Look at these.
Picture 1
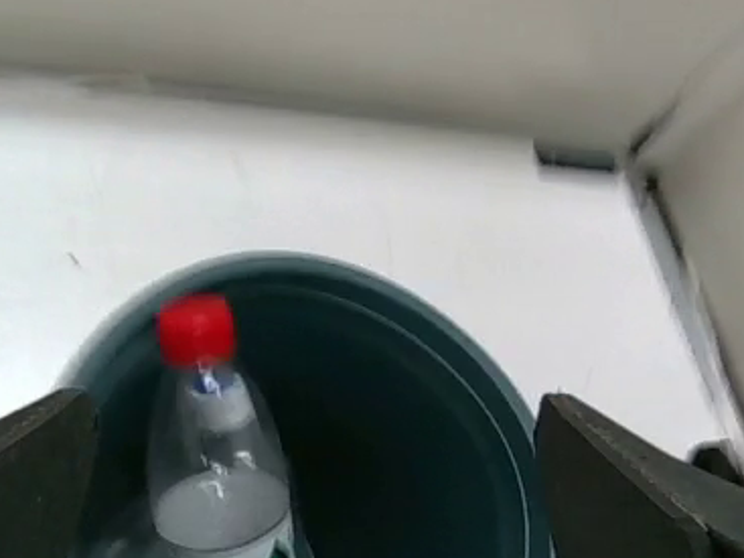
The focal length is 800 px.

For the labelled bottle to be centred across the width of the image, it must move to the right.
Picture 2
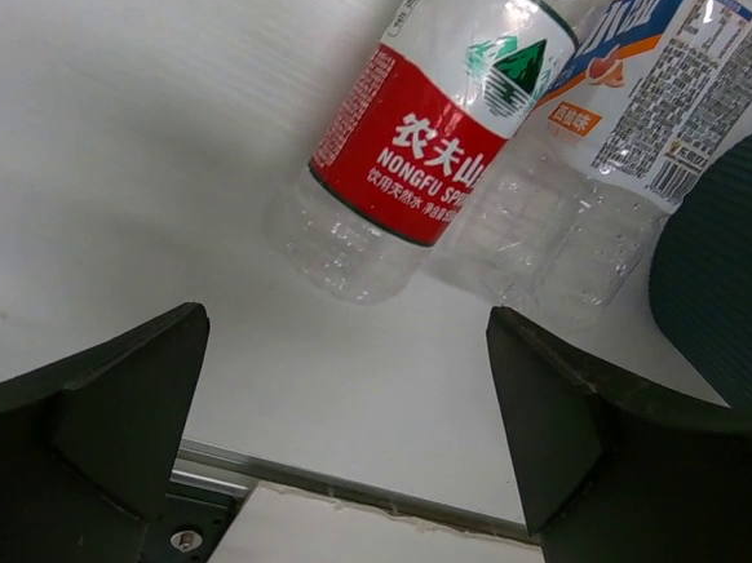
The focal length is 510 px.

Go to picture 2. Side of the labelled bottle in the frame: right.
